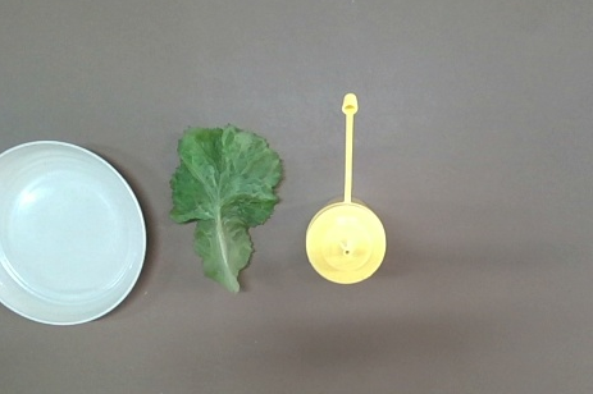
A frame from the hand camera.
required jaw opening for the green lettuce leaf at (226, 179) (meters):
0.109
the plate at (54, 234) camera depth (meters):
0.545
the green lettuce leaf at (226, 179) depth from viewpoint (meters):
0.520
